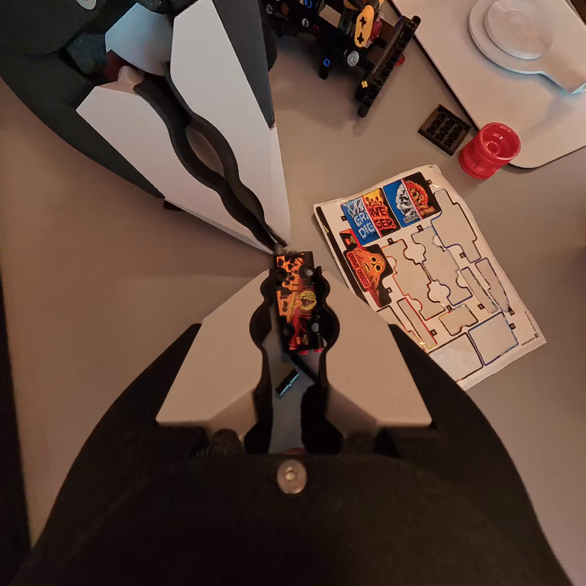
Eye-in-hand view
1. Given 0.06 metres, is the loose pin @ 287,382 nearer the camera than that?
Nope.
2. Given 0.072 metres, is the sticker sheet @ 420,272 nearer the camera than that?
Nope.
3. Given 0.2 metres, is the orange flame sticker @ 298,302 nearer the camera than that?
Yep.
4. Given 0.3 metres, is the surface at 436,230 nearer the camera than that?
Yep.
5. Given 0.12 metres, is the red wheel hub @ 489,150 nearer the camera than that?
Nope.
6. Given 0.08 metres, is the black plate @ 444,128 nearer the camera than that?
Nope.
